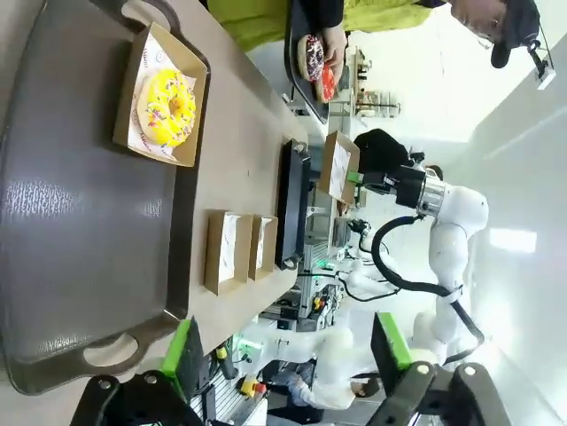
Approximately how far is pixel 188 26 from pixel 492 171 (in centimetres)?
396.4

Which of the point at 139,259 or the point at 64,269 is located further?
the point at 139,259

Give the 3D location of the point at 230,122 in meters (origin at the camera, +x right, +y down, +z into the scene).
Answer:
(-0.097, -0.177, 0.575)

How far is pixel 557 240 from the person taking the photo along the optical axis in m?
2.004

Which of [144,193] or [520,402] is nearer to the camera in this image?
[144,193]

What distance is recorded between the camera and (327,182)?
682 mm

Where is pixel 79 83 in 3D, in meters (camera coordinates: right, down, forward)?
(-0.195, -0.128, 0.245)

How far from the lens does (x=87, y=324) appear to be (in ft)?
0.914

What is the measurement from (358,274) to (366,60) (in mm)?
3086

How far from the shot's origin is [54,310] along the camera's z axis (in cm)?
23.8

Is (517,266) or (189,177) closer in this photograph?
(189,177)

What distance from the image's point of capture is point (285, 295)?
8.786 feet

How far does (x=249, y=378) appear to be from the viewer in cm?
112.2

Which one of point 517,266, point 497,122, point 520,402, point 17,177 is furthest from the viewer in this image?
point 497,122

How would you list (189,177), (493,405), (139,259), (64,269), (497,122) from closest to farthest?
(493,405) < (64,269) < (139,259) < (189,177) < (497,122)

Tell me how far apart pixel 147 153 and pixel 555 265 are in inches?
118.47

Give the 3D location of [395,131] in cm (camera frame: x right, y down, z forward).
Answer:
(163.2, -123.7, 434.2)

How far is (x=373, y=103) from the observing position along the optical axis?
4.240 m

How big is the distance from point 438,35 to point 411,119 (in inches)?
51.78

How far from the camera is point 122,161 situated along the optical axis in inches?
12.61

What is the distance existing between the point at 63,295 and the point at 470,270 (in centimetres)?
431.2

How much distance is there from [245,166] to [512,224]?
3260 mm

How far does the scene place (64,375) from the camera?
0.738 feet
